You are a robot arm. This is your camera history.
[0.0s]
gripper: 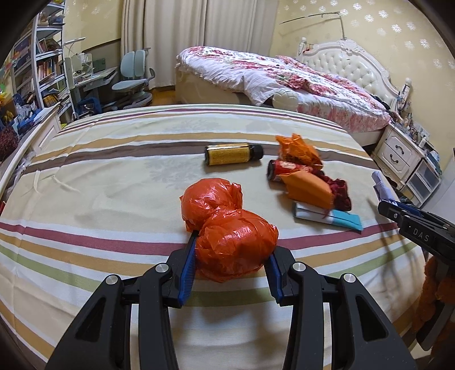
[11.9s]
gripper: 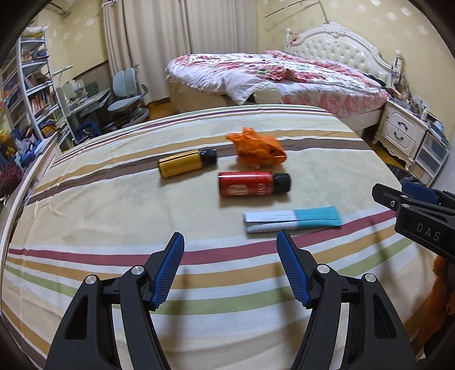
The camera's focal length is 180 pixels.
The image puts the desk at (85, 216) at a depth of seventeen centimetres.
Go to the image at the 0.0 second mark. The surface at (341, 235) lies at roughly fifteen centimetres from the camera.
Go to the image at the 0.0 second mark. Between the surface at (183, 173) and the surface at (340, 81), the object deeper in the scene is the surface at (340, 81).
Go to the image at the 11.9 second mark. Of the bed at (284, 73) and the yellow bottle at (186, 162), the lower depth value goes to the yellow bottle.
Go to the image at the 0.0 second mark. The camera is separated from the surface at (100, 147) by twenty-two centimetres.
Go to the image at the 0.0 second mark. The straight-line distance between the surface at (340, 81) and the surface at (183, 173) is two hundred fourteen centimetres.
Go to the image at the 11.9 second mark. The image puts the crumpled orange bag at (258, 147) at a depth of eighteen centimetres.
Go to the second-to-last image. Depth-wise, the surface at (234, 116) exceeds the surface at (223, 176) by twelve centimetres.
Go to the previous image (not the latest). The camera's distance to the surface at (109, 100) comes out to one hundred eighty-seven centimetres.
